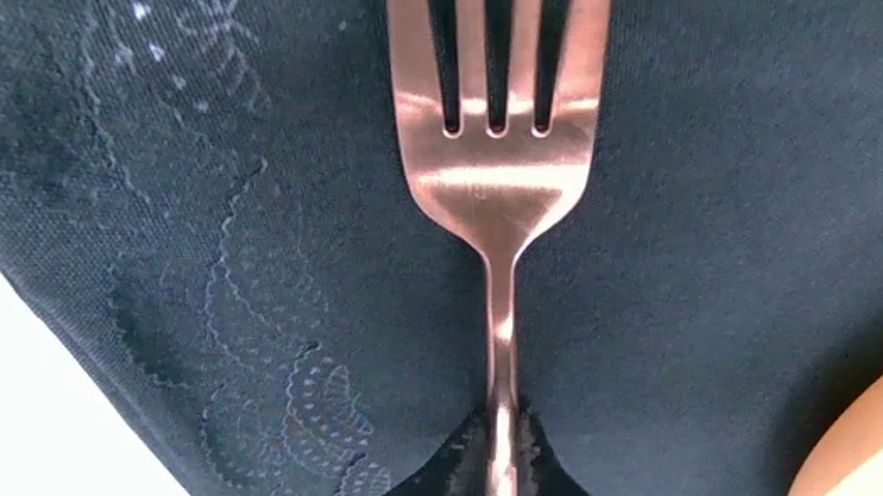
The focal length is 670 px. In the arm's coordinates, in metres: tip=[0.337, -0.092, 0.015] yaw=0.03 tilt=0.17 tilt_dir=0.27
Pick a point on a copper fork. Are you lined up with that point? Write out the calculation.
Copper fork: pixel (493, 187)
Spot straight below the gripper: (499, 419)
Gap right in the image ≈ 0.000 m
Gap up in the image ≈ 0.067 m
Image right, in the arm's axes = (cos(yaw), sin(yaw)) = (cos(0.03), sin(0.03)) = (1.000, 0.030)
Image up, in the arm's axes = (-sin(yaw), cos(yaw)) = (-0.030, 1.000)
Move = gap right × image right + gap up × image up = 0.000 × (1.000, 0.030) + 0.067 × (-0.030, 1.000) = (-0.002, 0.067) m
Goal = tip + move = (0.337, -0.092) + (-0.002, 0.067) = (0.335, -0.025) m
Distance to move = √((-0.002)² + 0.067²) = 0.067 m
Lined up (within 0.02 m)? 0.067 ≥ 0.02, so no
